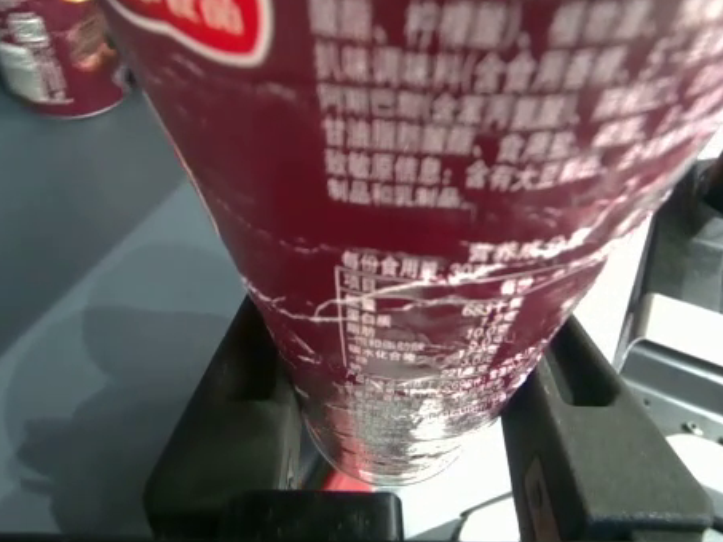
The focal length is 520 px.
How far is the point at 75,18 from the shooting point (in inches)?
10.40

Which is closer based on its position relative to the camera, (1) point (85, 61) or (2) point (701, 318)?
(1) point (85, 61)

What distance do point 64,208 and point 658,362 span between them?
433mm

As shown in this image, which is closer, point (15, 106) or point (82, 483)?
point (82, 483)

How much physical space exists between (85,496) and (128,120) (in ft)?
0.696

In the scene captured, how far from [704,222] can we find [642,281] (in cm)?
9.3

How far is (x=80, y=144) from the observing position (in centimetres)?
28.9

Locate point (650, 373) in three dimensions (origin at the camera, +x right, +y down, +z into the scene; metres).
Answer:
(0.234, 0.083, 0.425)

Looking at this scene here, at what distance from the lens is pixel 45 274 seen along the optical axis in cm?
23.7

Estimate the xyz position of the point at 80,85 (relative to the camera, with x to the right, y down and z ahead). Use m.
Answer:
(-0.159, -0.105, 0.290)

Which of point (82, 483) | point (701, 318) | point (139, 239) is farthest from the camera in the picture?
point (701, 318)

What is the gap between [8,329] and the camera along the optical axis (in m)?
0.220

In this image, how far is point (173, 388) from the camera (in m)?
0.219

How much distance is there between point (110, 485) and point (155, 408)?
32mm

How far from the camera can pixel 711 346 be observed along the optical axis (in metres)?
0.415

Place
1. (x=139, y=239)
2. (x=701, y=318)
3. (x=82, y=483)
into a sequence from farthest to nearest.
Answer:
(x=701, y=318) > (x=139, y=239) > (x=82, y=483)

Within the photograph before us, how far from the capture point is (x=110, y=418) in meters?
0.208

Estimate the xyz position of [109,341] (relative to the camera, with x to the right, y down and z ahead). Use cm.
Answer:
(-11.0, 3.1, 22.5)

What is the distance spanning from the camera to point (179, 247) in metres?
0.258

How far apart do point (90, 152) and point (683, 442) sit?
0.452 metres

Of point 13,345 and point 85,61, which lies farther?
point 85,61

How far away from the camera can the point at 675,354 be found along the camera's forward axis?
41.6 centimetres

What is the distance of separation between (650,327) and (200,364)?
1.202ft
